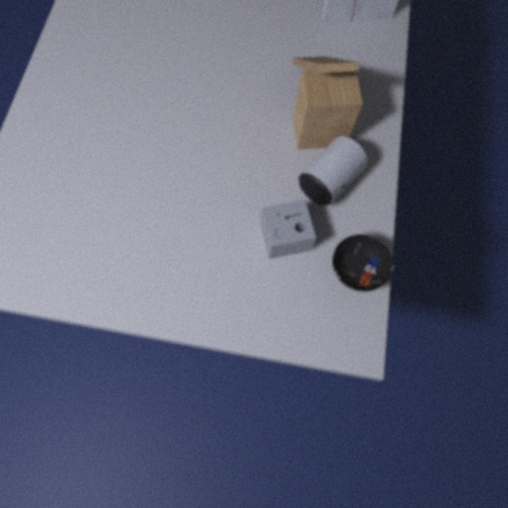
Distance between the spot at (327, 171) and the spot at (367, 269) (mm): 180 mm
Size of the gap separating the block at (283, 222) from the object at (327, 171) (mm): 34 mm
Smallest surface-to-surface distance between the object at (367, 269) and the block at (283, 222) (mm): 35 mm
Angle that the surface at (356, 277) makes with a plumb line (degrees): 89 degrees
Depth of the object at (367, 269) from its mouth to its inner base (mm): 35 mm
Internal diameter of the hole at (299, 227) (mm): 18 mm
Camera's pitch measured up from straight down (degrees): 21 degrees
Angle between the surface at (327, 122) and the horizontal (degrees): 90 degrees
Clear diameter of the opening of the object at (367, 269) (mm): 97 mm
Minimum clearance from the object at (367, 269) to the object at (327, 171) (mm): 69 mm
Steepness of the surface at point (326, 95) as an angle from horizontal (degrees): 0 degrees
